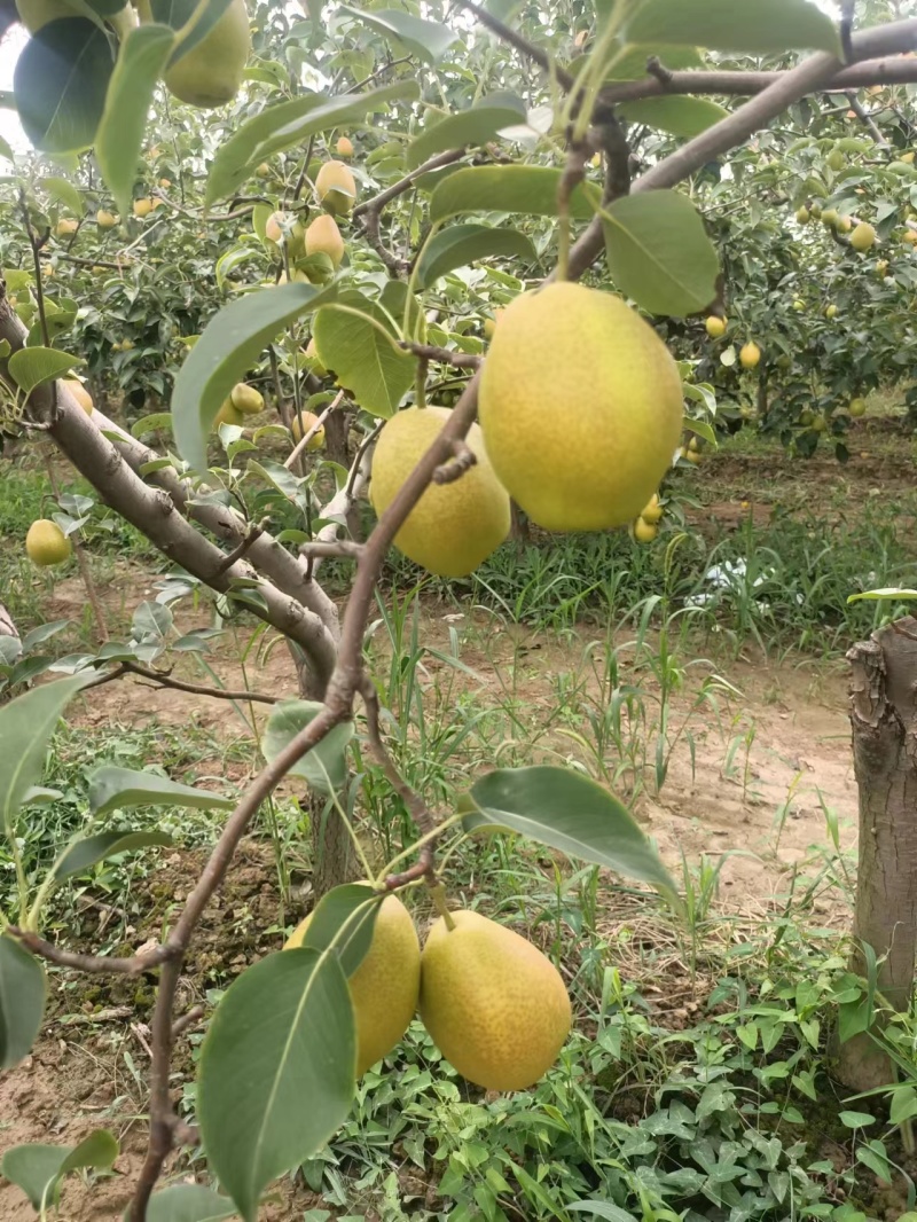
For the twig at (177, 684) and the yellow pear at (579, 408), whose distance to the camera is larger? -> Farther: the twig
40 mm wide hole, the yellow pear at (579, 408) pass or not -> no
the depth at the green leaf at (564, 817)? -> It's about 514 mm away.
